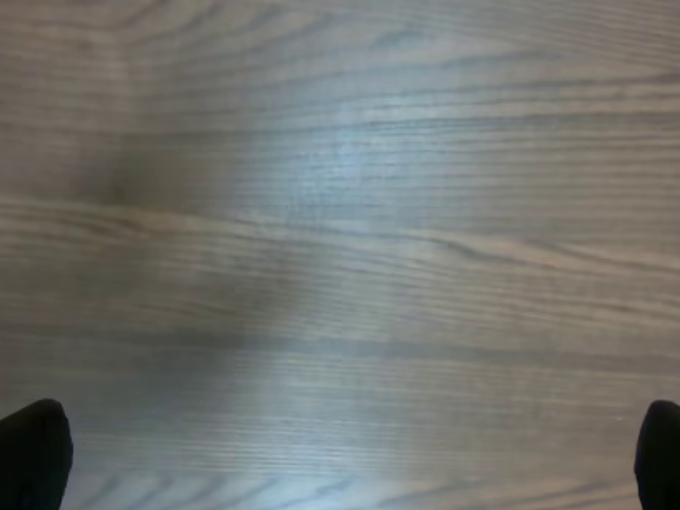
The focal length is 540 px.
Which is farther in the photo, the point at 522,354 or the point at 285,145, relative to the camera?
the point at 522,354

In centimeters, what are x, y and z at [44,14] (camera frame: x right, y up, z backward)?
(-16.1, 13.1, -29.0)

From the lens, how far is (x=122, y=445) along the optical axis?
325mm

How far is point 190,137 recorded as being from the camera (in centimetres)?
30.9

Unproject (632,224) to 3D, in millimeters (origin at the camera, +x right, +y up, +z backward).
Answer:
(195, 21, -358)

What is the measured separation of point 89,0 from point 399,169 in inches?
7.79

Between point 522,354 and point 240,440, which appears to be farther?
point 522,354

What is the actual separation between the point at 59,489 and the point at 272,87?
25.8 cm

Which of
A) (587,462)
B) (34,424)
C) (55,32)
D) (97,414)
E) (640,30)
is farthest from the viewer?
(587,462)

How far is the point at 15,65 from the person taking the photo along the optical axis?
29.1cm

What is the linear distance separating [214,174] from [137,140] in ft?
0.15

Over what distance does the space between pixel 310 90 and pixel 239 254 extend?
0.345 ft

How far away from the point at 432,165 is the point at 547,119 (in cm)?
8.2

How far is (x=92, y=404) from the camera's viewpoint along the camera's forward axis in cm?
32.0

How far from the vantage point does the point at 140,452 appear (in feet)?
1.07

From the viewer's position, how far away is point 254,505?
343mm

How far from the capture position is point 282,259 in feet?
1.07

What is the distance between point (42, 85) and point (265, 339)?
0.19 m

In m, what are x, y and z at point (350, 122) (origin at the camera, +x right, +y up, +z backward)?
(0.007, 0.079, -0.322)

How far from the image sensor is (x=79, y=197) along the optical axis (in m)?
0.30

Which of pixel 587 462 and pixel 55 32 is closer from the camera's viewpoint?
pixel 55 32

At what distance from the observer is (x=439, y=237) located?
339mm

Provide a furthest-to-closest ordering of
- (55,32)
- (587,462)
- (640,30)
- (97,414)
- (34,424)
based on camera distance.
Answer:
(587,462), (640,30), (97,414), (55,32), (34,424)
